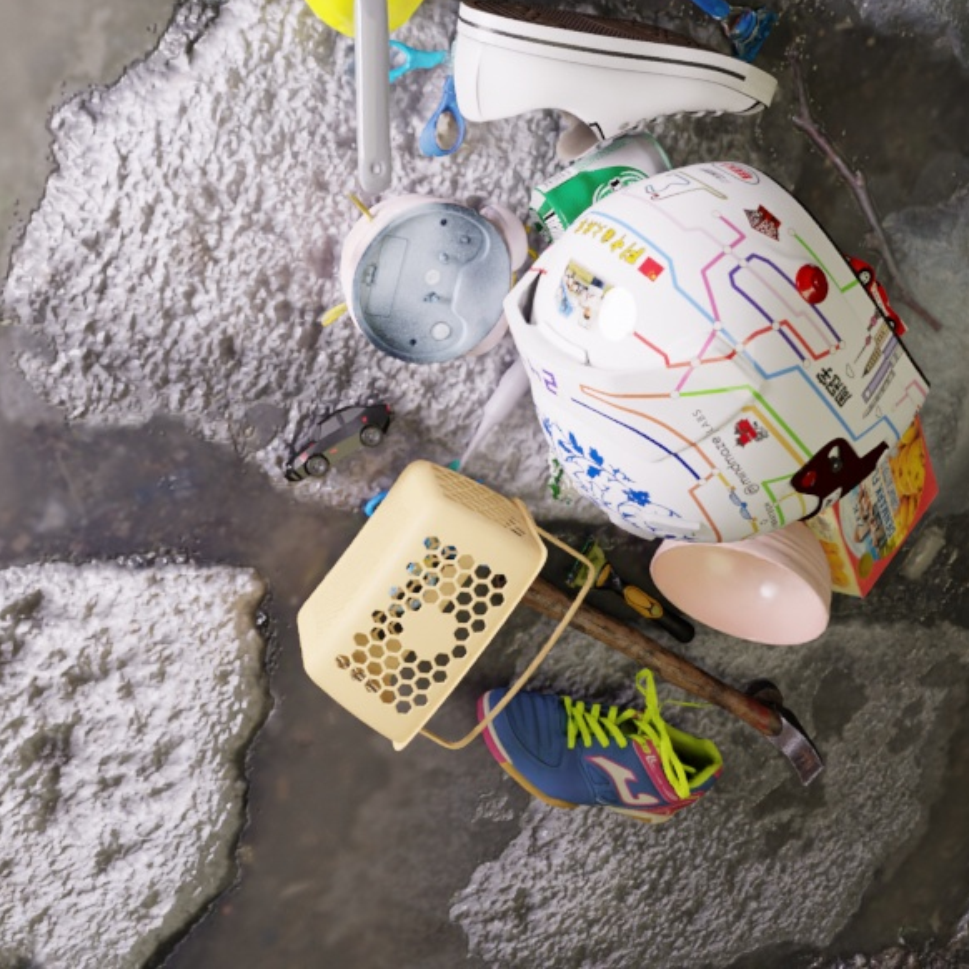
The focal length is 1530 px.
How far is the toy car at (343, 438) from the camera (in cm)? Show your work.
Endpoints: (282, 471), (392, 408)
Physical size ≈ 9.2 cm
Size in pixels = √((392 - 282)² + (471 - 408)²) = 127 px
Depth = focal length × physical size / size in pixels = 1530 × 9.2 / 127 = 110.8 cm
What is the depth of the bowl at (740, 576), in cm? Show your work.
Endpoints: (653, 582), (831, 582)
Physical size ≈ 14.5 cm
Size in pixels = 831 - 653 = 178 px
Depth = focal length × physical size / size in pixels = 1530 × 14.5 / 178 = 124.6 cm
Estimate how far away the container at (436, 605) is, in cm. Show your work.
Endpoints: (500, 492), (341, 706)
Physical size ≈ 19.7 cm
Size in pixels = √((500 - 341)² + (706 - 492)²) = 267 px
Depth = focal length × physical size / size in pixels = 1530 × 19.7 / 267 = 112.9 cm
